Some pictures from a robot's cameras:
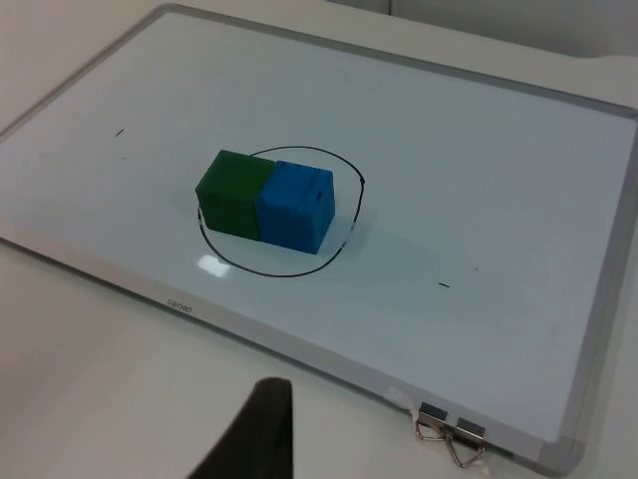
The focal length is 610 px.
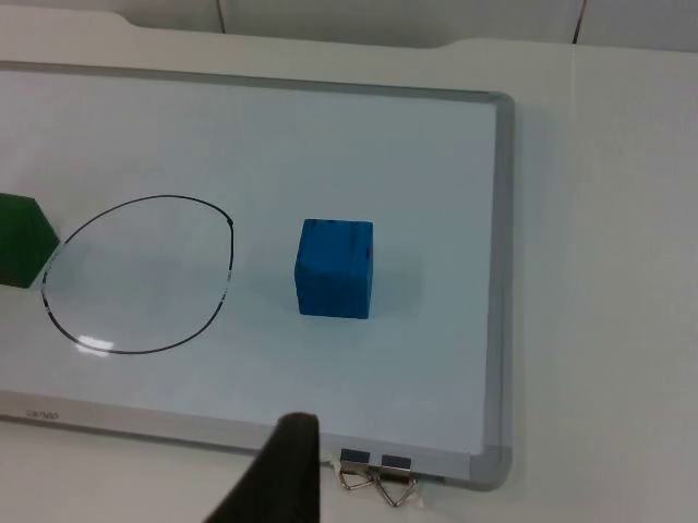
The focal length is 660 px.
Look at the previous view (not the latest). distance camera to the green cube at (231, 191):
46.9 centimeters
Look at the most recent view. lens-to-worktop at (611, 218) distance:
52.9 centimeters
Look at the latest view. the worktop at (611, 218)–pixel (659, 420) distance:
17.8 centimeters
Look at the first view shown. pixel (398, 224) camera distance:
50.9 centimeters
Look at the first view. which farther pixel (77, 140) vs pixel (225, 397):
pixel (77, 140)
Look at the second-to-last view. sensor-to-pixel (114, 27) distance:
74.2 centimeters
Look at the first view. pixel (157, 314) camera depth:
46.5 centimeters
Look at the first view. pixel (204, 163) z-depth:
56.9 centimeters
